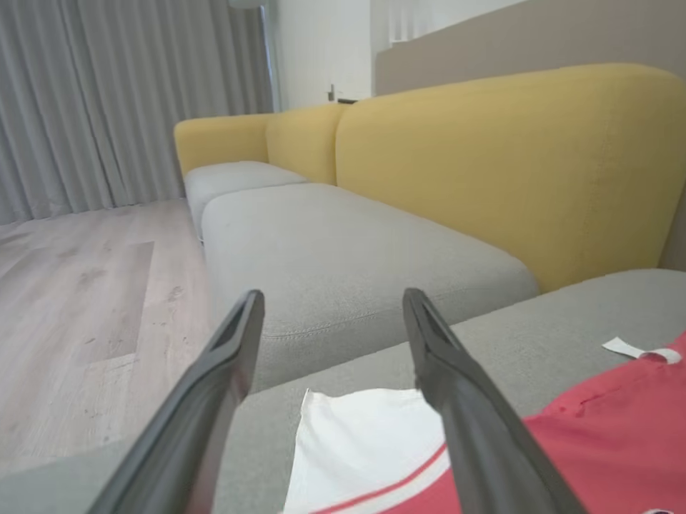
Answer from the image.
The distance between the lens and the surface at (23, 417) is 75.8 centimetres.
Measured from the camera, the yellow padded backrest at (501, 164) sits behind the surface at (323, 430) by 49.1 centimetres.
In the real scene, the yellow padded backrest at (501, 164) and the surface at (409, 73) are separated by 90.3 centimetres, point to point.
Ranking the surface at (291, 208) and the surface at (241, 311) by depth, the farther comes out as the surface at (291, 208).
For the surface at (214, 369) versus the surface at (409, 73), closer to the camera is the surface at (214, 369).
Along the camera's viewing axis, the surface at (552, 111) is 65.6 centimetres out.
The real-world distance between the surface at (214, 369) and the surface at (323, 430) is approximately 22.3 centimetres.
